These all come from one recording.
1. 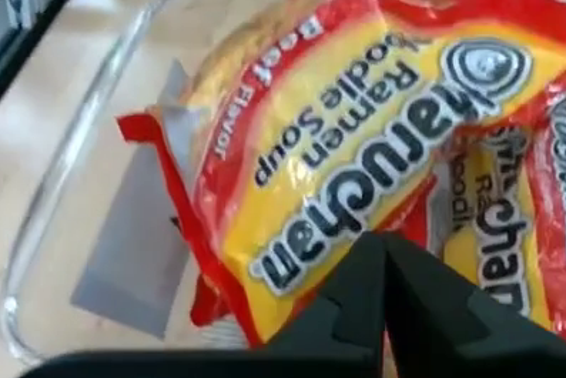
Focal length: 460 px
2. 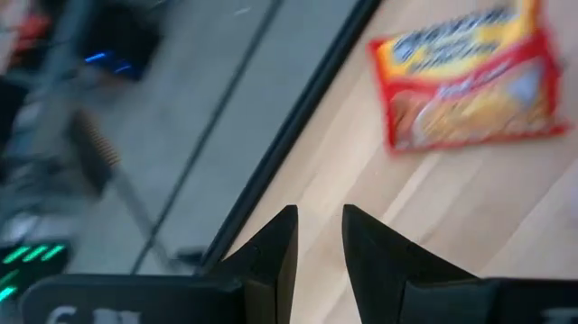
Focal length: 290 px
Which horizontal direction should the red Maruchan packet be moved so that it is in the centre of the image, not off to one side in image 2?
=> Left.
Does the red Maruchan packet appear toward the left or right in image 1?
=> Right.
